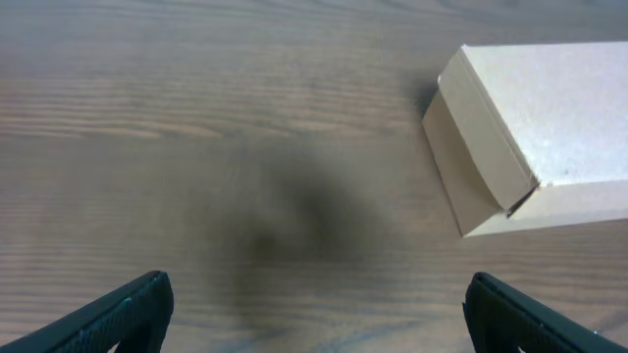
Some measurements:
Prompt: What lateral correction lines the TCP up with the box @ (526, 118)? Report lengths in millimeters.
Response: right 146 mm

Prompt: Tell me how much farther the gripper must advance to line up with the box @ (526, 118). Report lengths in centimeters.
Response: about 14.5 cm

